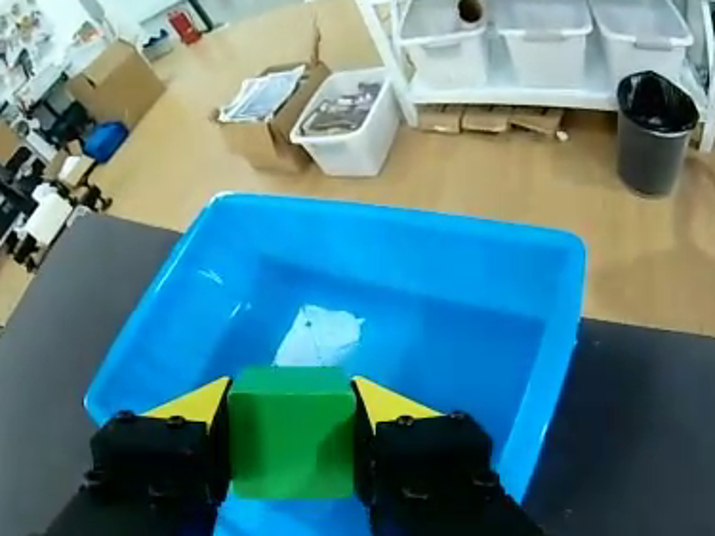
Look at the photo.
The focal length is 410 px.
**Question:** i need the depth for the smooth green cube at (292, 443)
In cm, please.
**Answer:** Close to 10.8cm.

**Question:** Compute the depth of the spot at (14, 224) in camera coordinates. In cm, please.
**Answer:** Around 243.5cm.

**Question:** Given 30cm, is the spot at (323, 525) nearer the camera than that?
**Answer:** Yes

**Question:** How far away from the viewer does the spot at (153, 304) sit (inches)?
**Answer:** It's about 9.0in away.

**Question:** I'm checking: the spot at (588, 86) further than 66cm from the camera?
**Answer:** Yes

